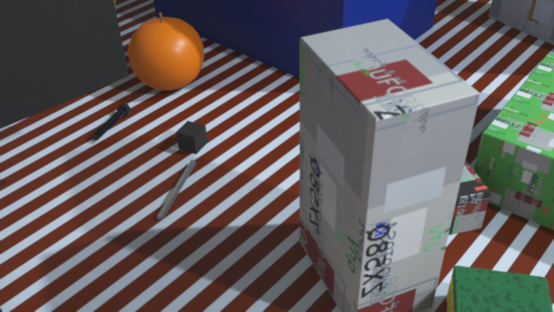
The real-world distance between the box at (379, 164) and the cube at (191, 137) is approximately 275 mm.
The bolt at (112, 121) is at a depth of 596 mm.
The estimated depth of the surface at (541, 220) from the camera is 479 mm.
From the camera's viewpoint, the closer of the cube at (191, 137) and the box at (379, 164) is the box.
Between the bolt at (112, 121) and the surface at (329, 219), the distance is 295 mm.
